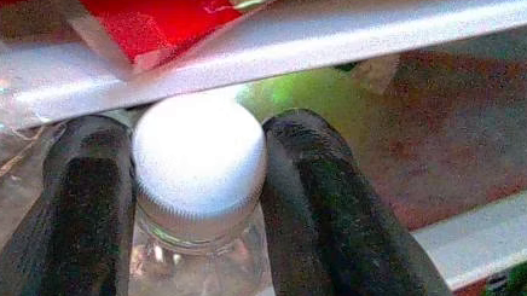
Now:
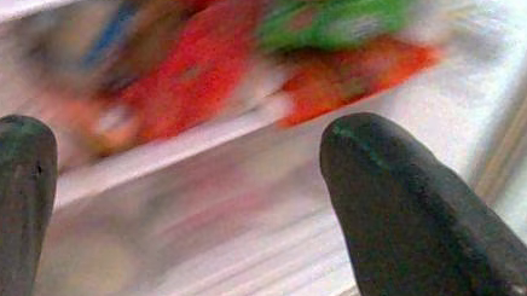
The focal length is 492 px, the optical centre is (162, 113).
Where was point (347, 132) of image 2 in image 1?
on the gripper
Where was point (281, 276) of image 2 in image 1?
out of view
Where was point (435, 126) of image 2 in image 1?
out of view
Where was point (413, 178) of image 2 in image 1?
on the gripper
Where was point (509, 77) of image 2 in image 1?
out of view
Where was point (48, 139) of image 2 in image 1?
on the gripper
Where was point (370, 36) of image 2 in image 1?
out of view
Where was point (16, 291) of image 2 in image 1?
on the gripper
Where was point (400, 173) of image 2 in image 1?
on the gripper
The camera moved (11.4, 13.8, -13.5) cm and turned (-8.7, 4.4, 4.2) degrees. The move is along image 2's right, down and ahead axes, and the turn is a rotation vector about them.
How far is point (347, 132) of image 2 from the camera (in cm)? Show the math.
In image 1: it moves with the camera, so can't triangulate
Depth by eye ≈ 9.2 cm
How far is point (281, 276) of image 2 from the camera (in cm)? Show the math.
In image 1: out of view, so can't triangulate
Depth by eye ≈ 72.1 cm
